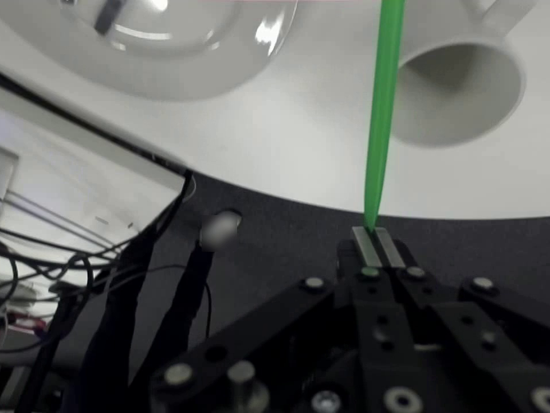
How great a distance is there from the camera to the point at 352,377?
81mm

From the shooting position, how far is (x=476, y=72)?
0.879 ft

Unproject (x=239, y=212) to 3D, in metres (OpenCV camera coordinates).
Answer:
(-0.180, 0.031, 2.034)

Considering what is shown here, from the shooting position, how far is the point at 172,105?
1.373 feet

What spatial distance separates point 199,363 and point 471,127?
0.254 meters

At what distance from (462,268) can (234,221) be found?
1.341 metres

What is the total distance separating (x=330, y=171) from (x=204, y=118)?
160mm

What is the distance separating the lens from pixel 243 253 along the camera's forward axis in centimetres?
238.2

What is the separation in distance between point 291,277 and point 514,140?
2.247 m

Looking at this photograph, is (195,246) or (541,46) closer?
(541,46)

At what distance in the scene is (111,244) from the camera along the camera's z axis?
0.640m

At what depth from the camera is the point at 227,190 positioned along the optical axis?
1.908 metres

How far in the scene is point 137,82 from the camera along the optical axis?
1.204 ft

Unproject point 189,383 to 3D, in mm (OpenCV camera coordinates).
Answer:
(-18, 37, 82)

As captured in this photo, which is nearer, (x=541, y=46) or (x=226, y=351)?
(x=226, y=351)

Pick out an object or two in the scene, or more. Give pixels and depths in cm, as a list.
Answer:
- straw (384, 97): 14.8 cm

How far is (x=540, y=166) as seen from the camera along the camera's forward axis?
42.7 cm
